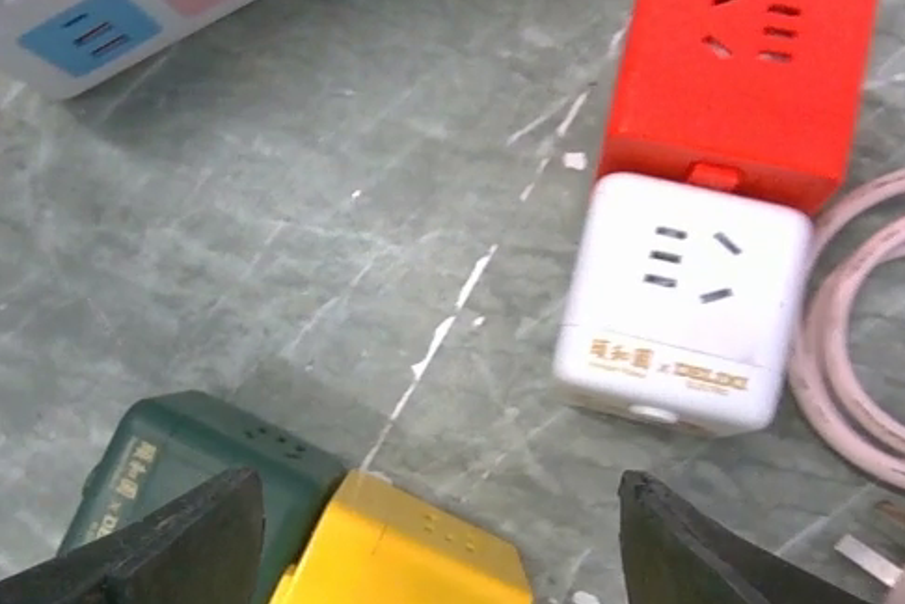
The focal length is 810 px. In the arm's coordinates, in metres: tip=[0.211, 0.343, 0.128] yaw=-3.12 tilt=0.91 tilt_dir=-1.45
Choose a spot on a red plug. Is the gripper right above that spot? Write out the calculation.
Red plug: at (753, 23)
Going straight down, the gripper lands at: (498, 454)
Gap right in the image: about 0.069 m
Gap up in the image: about 0.109 m
Image right, in the arm's axes = (cos(yaw), sin(yaw)) = (cos(-3.12), sin(-3.12)) = (-1.000, -0.022)
Image up, in the arm's axes = (-sin(yaw), cos(yaw)) = (0.022, -1.000)
Move = gap right * image right + gap up * image up = 0.069 * (-1.000, -0.022) + 0.109 * (0.022, -1.000) = (-0.067, -0.111) m
New position = tip + move = (0.211, 0.343) + (-0.067, -0.111) = (0.144, 0.232) m
Length of the move = sqrt((-0.067)^2 + (-0.111)^2) = 0.130 m
Lined up (within 0.02 m)? 0.130 >= 0.02, so no
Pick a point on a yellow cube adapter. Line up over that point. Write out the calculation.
Yellow cube adapter: at (403, 601)
Going straight down, the gripper lands at: (498, 454)
Gap right in the image: about -0.019 m
Gap up in the image: about -0.035 m
Image right, in the arm's axes = (cos(yaw), sin(yaw)) = (cos(-3.12), sin(-3.12)) = (-1.000, -0.022)
Image up, in the arm's axes = (-sin(yaw), cos(yaw)) = (0.022, -1.000)
Move = gap right * image right + gap up * image up = -0.019 * (-1.000, -0.022) + (-0.035) * (0.022, -1.000) = (0.018, 0.035) m
New position = tip + move = (0.211, 0.343) + (0.018, 0.035) = (0.229, 0.378) m
Length of the move = sqrt(0.018^2 + 0.035^2) = 0.039 m
Lined up before moving (within 0.02 m)? 0.039 >= 0.02, so no
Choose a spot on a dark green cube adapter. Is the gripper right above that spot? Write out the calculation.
Dark green cube adapter: at (189, 435)
Going straight down, the gripper lands at: (498, 454)
Gap right in the image: about -0.076 m
Gap up in the image: about 0.008 m
Image right, in the arm's axes = (cos(yaw), sin(yaw)) = (cos(-3.12), sin(-3.12)) = (-1.000, -0.022)
Image up, in the arm's axes = (-sin(yaw), cos(yaw)) = (0.022, -1.000)
Move = gap right * image right + gap up * image up = -0.076 * (-1.000, -0.022) + 0.008 * (0.022, -1.000) = (0.076, -0.006) m
New position = tip + move = (0.211, 0.343) + (0.076, -0.006) = (0.287, 0.337) m
Length of the move = sqrt(0.076^2 + (-0.006)^2) = 0.076 m
Lined up (within 0.02 m)? 0.076 >= 0.02, so no
